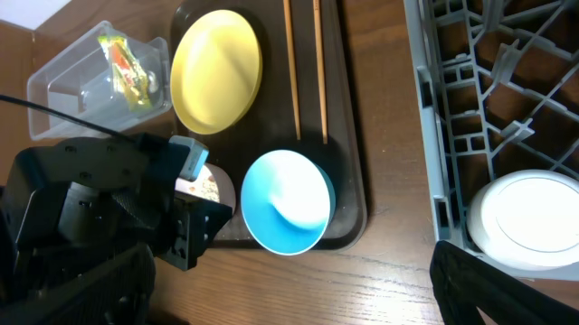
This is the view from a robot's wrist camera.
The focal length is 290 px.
Operator: How far do I need to slide sideways to line up with the black tray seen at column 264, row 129? Report lengths in m.
Robot: Left 0.033 m
Operator: What forward distance along the approach axis separates the fingertips from the black tray? Report lengths in m.
Robot: Approx. 0.315 m
